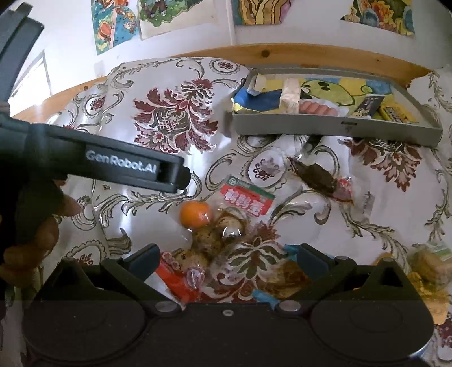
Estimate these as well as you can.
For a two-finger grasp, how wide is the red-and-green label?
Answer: approx. 3.2 centimeters
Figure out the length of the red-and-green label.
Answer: approx. 6.0 centimeters
